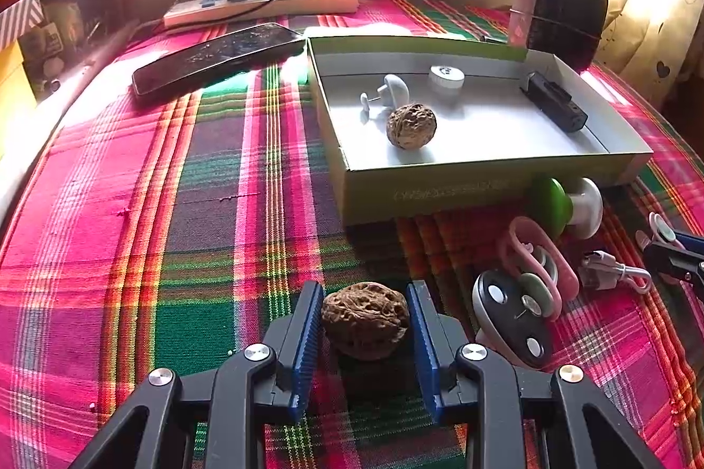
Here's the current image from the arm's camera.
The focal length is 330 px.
Q1. In Hebrew reading order, which of the brown wrinkled walnut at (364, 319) or the black-and-white oval gadget would be read last?
A1. the brown wrinkled walnut

Q2. After a 180-degree roll of the camera about its lens axis, is the brown wrinkled walnut pictured to the right or left of the black-and-white oval gadget?
A2. right

